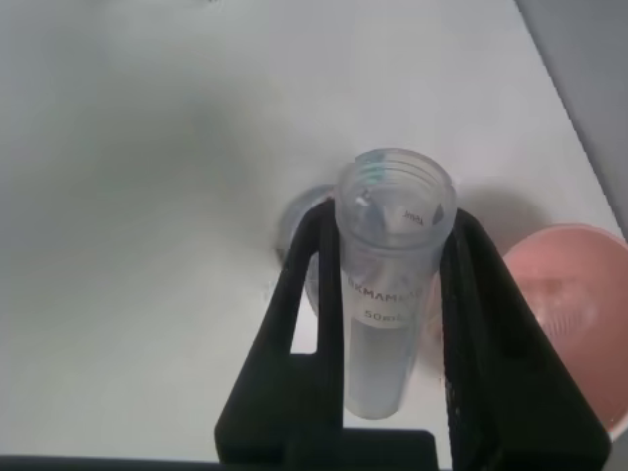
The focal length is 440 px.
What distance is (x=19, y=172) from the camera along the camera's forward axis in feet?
0.86

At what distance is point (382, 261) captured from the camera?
4.28 inches

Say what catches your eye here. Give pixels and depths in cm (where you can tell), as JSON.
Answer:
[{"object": "clear test tube", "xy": [382, 307]}, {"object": "pink bowl", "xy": [593, 314], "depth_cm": 30.4}]

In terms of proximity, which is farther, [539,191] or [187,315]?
[539,191]

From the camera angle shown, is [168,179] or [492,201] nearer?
[168,179]

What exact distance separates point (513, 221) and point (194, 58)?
0.825ft

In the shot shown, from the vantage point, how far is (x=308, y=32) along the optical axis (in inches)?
11.27

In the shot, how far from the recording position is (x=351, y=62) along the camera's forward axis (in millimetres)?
293

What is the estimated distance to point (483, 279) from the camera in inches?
3.74

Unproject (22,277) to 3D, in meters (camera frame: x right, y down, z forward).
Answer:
(-0.168, 0.025, 0.266)

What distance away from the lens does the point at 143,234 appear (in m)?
0.28

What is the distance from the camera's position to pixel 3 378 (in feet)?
0.88

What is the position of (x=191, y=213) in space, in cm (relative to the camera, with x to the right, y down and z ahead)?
(-7.6, -1.4, 28.1)

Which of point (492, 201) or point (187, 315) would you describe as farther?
point (492, 201)

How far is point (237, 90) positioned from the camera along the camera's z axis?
0.921 ft

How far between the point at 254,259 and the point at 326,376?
0.22 metres

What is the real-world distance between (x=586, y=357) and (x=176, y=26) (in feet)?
1.18

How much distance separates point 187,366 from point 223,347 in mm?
25
